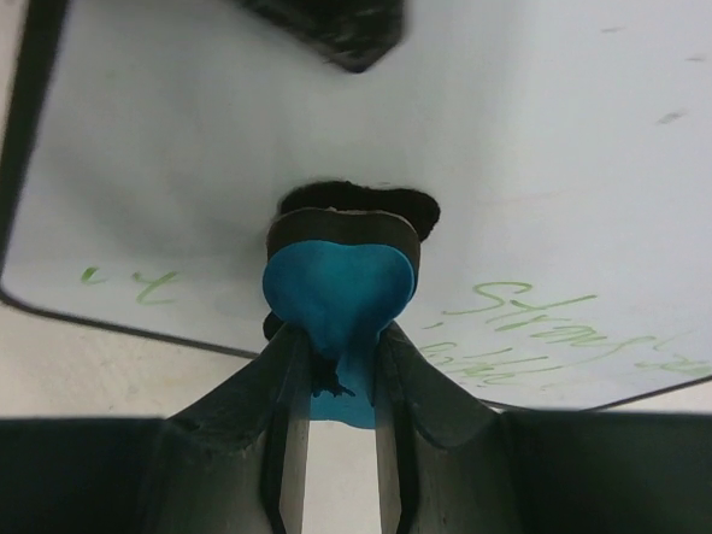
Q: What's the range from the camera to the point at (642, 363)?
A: 236 millimetres.
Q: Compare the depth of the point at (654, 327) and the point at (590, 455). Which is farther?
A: The point at (654, 327).
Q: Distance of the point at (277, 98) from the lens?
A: 105 millimetres.
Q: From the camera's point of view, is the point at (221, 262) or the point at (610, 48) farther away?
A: The point at (221, 262).
